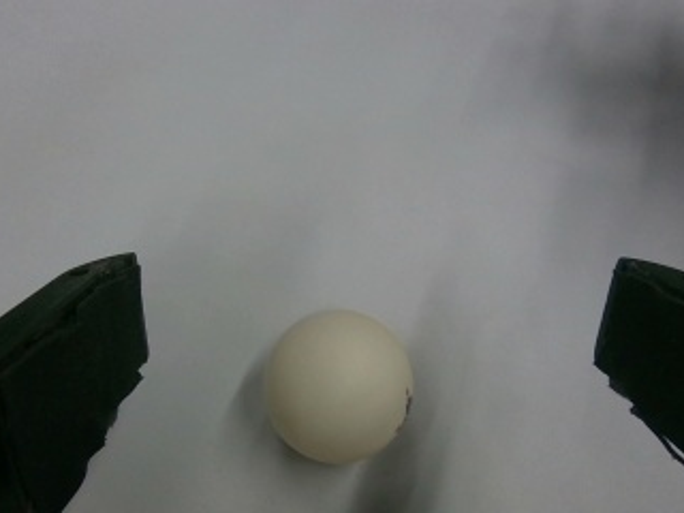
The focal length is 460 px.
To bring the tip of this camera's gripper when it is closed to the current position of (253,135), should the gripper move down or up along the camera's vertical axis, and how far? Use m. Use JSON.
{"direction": "up", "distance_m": 0.058}

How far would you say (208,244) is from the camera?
0.548 ft

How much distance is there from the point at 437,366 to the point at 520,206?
8.0 centimetres

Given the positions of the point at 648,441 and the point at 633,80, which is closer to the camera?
the point at 648,441

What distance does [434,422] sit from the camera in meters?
0.142

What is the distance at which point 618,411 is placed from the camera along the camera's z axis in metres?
0.149

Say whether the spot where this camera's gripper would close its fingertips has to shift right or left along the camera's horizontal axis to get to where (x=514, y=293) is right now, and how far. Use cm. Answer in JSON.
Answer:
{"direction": "right", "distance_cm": 5.5}

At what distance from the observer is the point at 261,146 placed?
0.640ft

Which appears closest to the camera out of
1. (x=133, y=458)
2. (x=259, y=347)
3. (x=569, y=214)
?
(x=133, y=458)

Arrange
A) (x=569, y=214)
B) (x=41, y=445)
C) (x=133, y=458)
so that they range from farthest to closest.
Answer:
(x=569, y=214) > (x=133, y=458) > (x=41, y=445)

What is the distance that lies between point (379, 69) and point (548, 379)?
0.160 metres

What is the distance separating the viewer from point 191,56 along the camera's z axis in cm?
22.1

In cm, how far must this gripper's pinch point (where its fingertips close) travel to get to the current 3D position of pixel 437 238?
7.3

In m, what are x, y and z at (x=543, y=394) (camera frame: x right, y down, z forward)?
(0.064, 0.044, 0.150)

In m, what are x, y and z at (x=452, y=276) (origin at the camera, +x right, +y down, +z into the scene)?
(0.040, 0.007, 0.170)

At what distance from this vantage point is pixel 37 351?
0.061 meters

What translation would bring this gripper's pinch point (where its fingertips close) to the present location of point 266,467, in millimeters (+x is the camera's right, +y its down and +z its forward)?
(-28, 53, 18)

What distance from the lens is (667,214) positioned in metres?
0.194

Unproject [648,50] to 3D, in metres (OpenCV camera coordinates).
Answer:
(0.166, -0.112, 0.255)

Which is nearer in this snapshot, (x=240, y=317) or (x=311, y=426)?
(x=311, y=426)

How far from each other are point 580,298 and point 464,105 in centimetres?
10.3

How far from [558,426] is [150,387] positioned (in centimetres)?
12.6

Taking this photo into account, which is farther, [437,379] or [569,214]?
[569,214]

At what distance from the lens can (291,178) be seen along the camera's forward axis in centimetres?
18.7

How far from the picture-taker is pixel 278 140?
198 mm

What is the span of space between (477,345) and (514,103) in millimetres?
128

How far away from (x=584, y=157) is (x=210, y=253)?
0.545 feet
